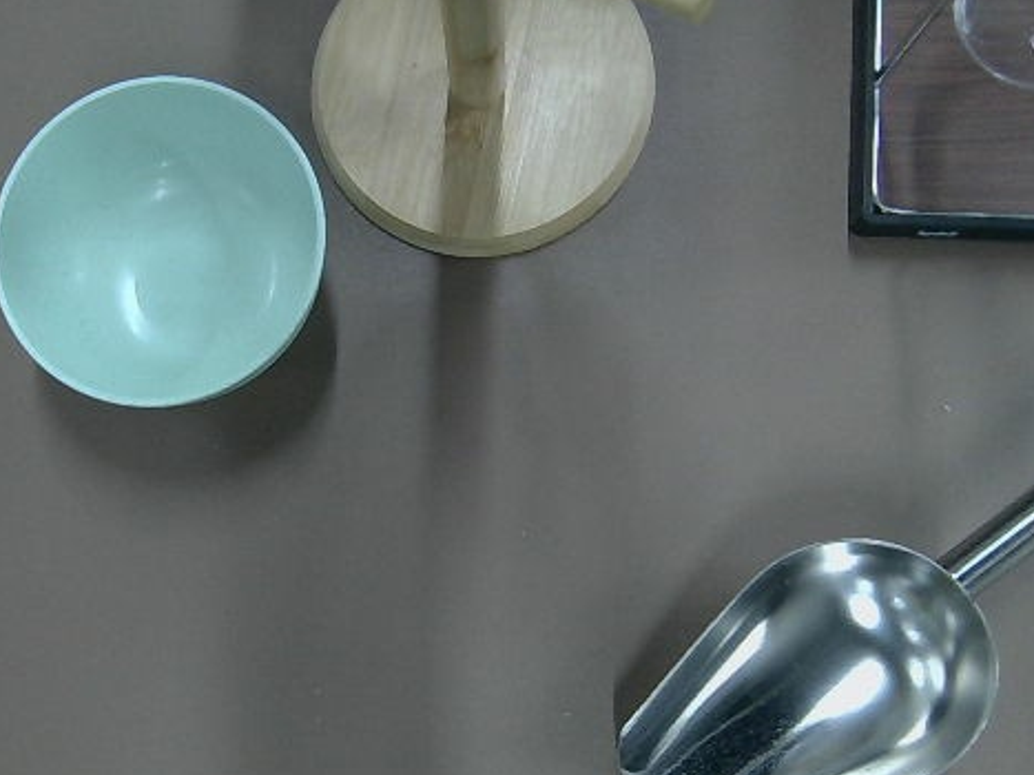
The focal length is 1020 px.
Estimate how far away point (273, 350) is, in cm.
39.9
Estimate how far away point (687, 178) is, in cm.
44.7
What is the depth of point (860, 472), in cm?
42.9
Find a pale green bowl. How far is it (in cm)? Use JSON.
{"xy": [158, 220], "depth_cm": 45.2}
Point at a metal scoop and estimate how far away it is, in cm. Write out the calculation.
Position in the image: (842, 683)
Endpoints: (844, 541), (954, 761)
Apparent size = √((954 - 844)² + (761 - 541)²) = 246 px
Physical size ≈ 9.0 cm
Distance from the camera = focal length × physical size / apparent size = 1020 × 9.0 / 246 = 37.3 cm
